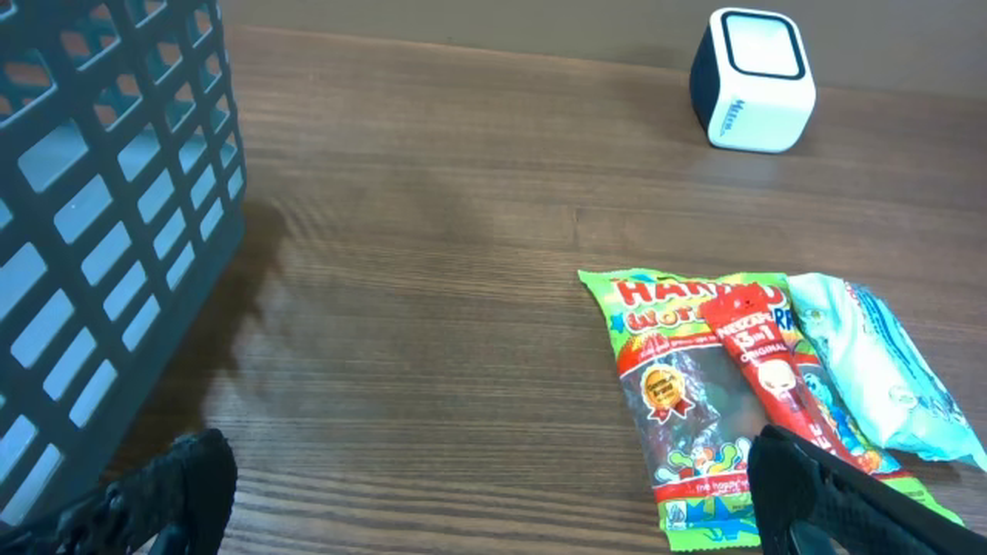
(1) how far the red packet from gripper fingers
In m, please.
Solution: The distance separating the red packet from the fingertips is 0.22 meters.
